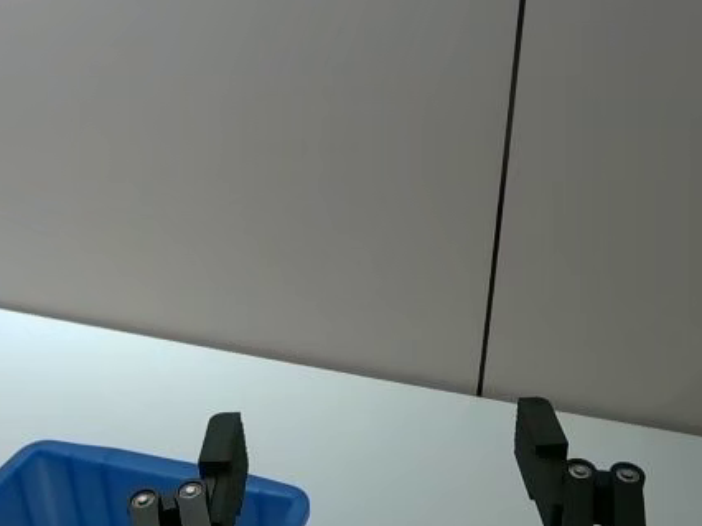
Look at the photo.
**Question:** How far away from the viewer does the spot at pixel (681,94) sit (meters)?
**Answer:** 0.439 meters

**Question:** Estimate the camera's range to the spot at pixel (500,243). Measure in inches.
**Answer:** 20.5 inches

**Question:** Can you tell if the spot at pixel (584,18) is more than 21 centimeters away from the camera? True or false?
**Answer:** true

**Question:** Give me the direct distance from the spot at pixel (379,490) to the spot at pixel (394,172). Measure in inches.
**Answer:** 9.6 inches

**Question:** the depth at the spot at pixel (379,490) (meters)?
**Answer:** 0.460 meters

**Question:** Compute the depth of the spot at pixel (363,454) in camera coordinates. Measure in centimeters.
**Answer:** 49.5 centimeters

